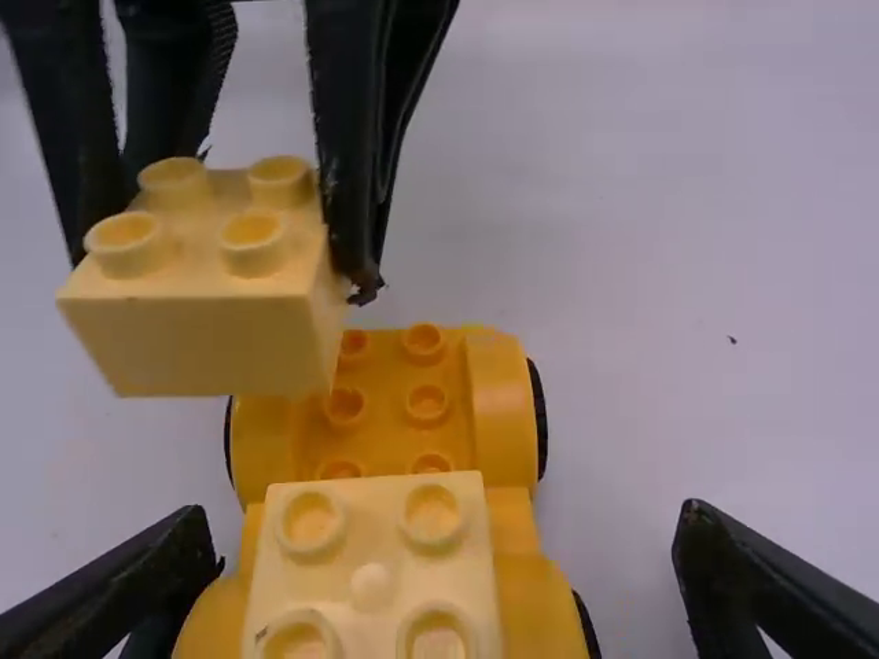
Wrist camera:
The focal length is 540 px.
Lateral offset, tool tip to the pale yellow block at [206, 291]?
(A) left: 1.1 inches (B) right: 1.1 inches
A

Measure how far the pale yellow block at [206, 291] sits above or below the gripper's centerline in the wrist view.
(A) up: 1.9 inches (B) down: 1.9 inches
A

